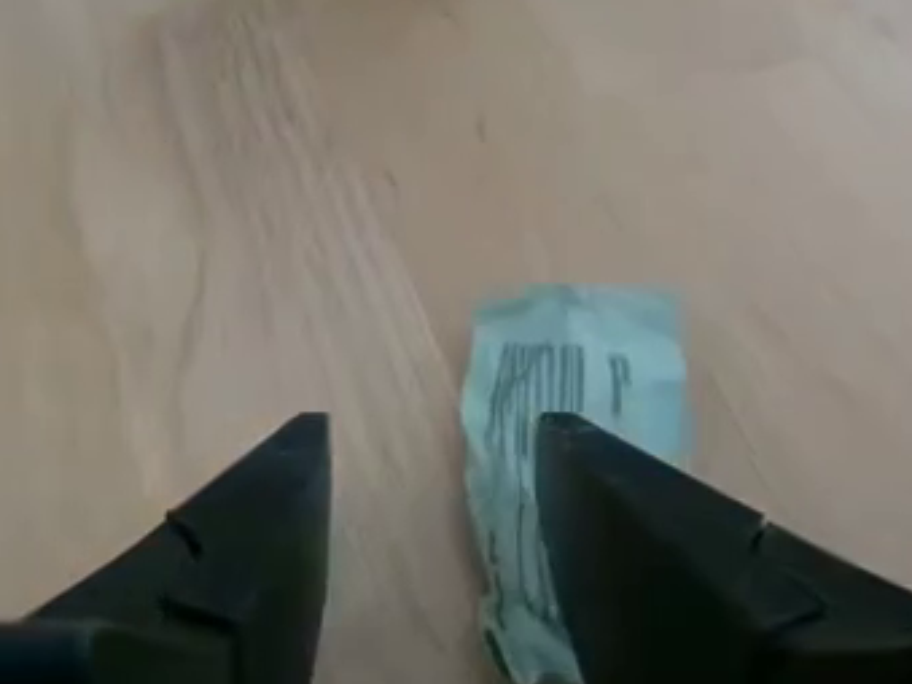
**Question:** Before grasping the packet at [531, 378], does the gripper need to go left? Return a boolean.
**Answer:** false

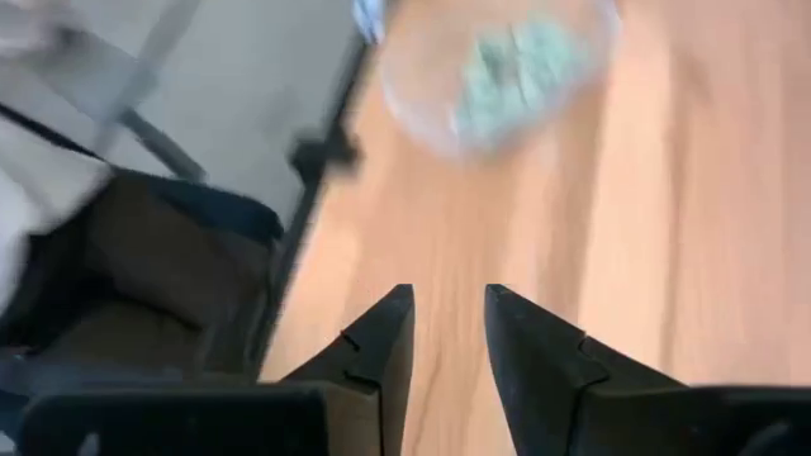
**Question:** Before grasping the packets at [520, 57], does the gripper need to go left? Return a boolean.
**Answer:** false

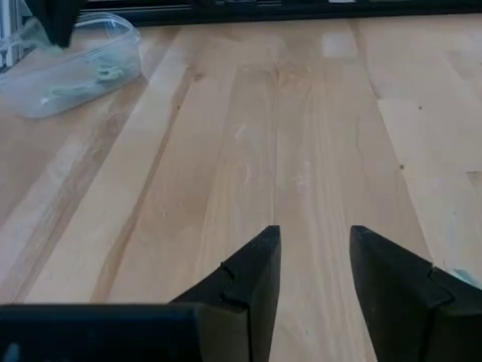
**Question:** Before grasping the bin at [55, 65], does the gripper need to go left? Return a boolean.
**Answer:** true

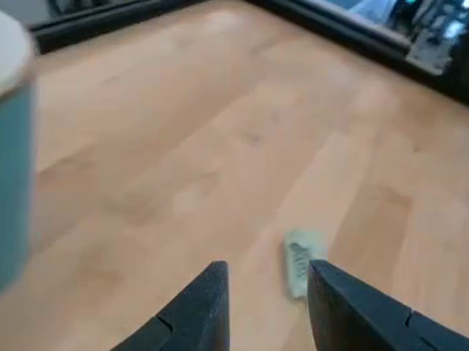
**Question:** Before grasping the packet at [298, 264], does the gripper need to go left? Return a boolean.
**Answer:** false

